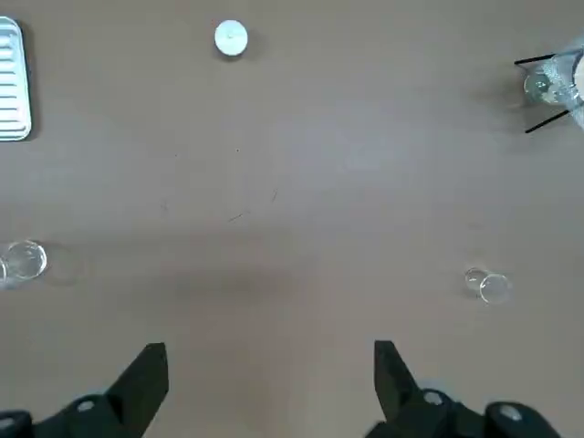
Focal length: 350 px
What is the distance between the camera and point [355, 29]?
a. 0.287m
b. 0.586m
b

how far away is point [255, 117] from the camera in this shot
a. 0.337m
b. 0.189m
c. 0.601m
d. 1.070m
c

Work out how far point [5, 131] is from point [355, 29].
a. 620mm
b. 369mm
a

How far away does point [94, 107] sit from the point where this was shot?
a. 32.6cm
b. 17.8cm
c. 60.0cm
c

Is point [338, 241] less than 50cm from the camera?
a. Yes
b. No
b

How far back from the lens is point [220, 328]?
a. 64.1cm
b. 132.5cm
a

